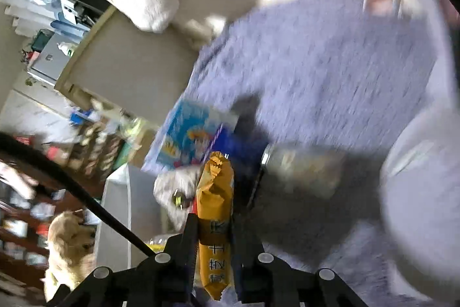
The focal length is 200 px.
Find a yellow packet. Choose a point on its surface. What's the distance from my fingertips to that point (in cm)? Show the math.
Where the fingertips would meet: at (215, 224), depth: about 12.9 cm
Yellow packet: at (214, 194), depth: about 10.6 cm
Forward = object depth - fingertip depth = 10.6 - 12.9 = -2.3 cm
Right of the fingertips: about -0.1 cm
Down from the fingertips: about -2.3 cm
Straight-line distance = sqrt(forward^2 + right^2 + down^2) = sqrt((-2.3)^2 + (-0.1)^2 + (-2.3)^2) = 3.3 cm
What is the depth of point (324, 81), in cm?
20.7
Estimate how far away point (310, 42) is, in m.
0.241
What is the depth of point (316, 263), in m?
0.149
